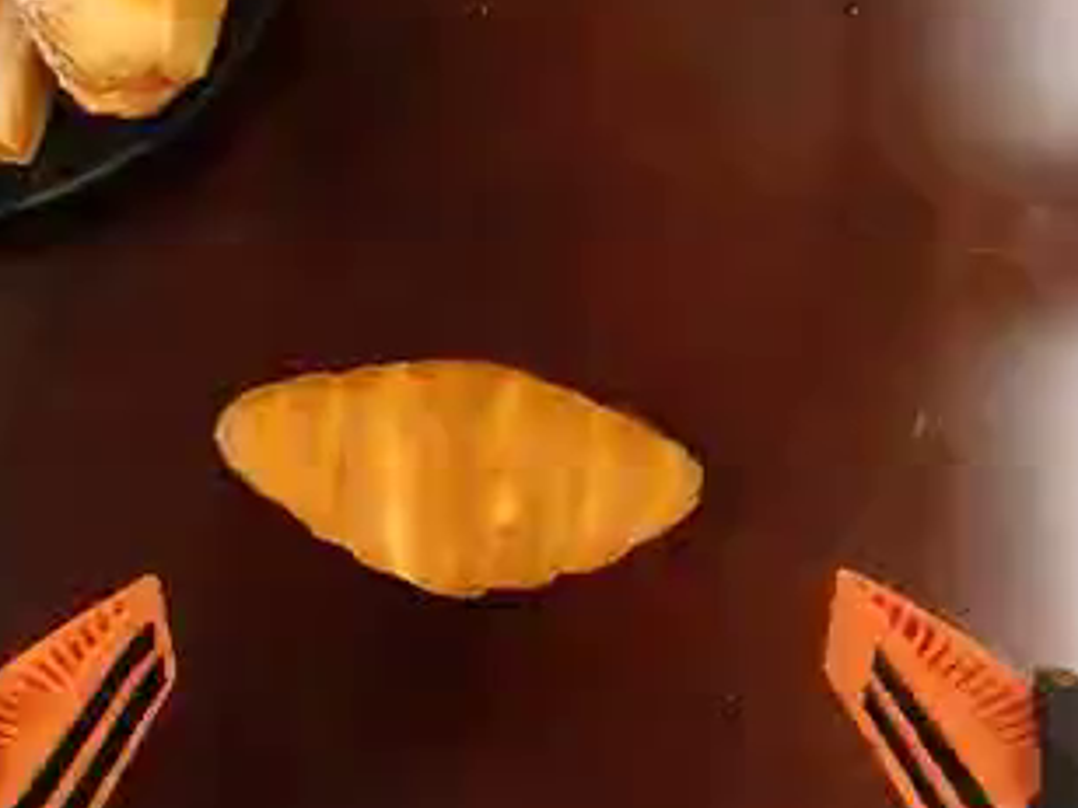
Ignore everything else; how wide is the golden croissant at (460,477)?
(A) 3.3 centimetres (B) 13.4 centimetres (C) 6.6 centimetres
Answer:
C
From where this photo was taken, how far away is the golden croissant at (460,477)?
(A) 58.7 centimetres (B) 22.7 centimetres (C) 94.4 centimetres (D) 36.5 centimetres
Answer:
B
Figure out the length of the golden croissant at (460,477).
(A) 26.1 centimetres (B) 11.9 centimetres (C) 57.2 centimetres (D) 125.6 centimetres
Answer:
B
